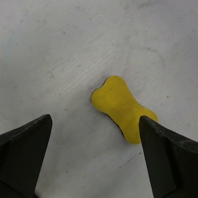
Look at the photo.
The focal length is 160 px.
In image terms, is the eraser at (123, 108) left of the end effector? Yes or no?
No
